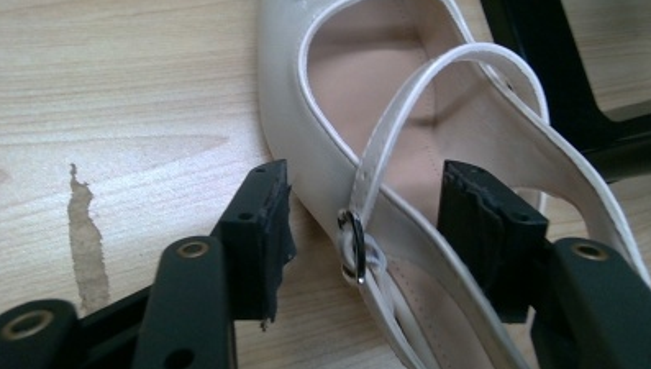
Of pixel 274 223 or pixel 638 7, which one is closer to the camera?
pixel 274 223

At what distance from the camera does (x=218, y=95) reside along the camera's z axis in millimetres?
141

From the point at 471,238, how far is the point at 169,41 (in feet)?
0.427

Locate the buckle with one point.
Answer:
[358,246]

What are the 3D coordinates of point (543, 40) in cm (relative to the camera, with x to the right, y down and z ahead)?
(10.9, -7.2, 17.4)

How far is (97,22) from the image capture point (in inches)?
5.28

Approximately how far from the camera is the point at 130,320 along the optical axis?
0.068 metres

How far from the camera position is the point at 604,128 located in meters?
0.174

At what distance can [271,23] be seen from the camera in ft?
0.455

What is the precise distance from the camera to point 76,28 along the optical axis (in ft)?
0.432

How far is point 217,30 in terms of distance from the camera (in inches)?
5.71

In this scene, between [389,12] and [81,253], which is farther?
[389,12]

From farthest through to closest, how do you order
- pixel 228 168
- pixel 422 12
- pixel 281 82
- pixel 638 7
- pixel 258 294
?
pixel 638 7, pixel 422 12, pixel 228 168, pixel 281 82, pixel 258 294

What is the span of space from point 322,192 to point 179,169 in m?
0.063

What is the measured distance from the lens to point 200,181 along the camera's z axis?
13.5 centimetres

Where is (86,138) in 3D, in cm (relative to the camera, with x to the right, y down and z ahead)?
(-8.5, -1.6, 12.7)

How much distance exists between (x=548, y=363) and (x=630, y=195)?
6.85 inches

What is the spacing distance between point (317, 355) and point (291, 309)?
0.80 inches
